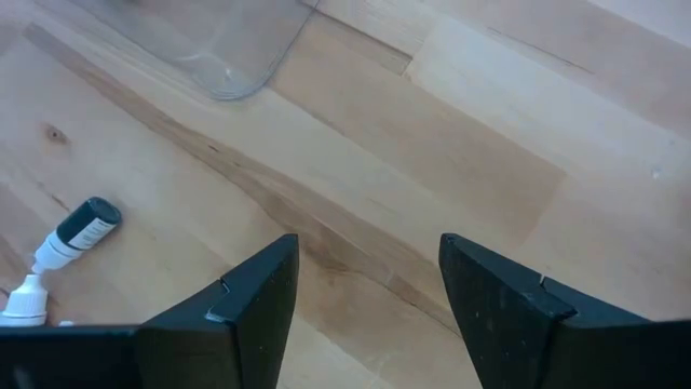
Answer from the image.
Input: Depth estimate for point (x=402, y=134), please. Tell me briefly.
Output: Maybe 18.6 cm.
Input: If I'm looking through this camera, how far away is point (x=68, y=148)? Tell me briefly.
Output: Estimated at 20.5 cm.
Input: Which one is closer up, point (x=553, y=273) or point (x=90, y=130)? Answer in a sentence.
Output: Point (x=553, y=273) is the nearer one.
